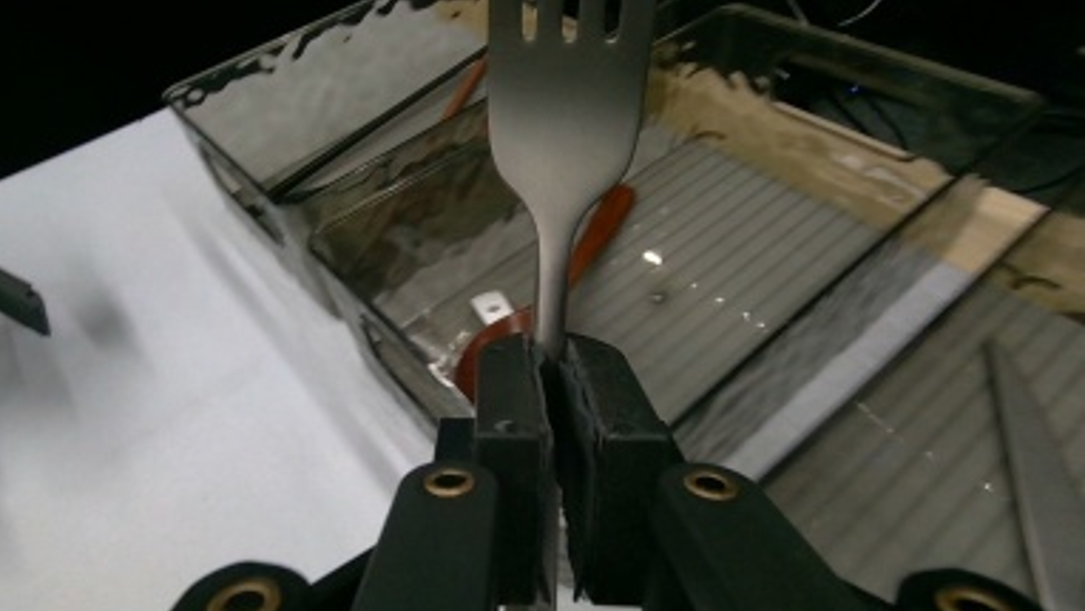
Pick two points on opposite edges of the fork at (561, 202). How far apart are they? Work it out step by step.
Actual span ≈ 4.7 cm
Edge pixels: (553, 359), (570, 39)
Span in pixels = √((570 − 553)² + (359 − 39)²) = 320 px
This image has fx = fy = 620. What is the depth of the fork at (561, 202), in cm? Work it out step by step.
Depth = focal length × actual span ÷ span in pixels = 620 × 4.7 ÷ 320 = 9.1 cm
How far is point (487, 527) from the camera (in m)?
0.061
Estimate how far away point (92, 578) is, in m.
0.247
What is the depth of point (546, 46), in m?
0.088
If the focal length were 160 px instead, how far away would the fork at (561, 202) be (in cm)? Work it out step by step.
Depth = focal length × actual span ÷ span in pixels = 160 × 4.7 ÷ 320 = 2.4 cm
